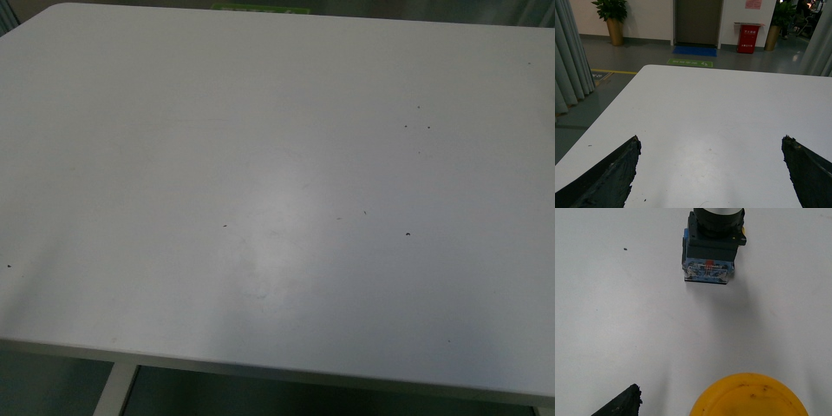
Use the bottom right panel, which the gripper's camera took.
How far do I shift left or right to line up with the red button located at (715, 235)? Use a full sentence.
Lining my fingers up with the red button located at (715, 235) takes a sideways move of 0.011 metres to the left.
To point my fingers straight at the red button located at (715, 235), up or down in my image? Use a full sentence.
In the camera picture, the vertical way to aim at the red button located at (715, 235) is up.
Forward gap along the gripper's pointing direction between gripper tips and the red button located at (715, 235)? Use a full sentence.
Looking down the gripper's axis, the fingertips are behind the red button located at (715, 235) by 0.082 metres.
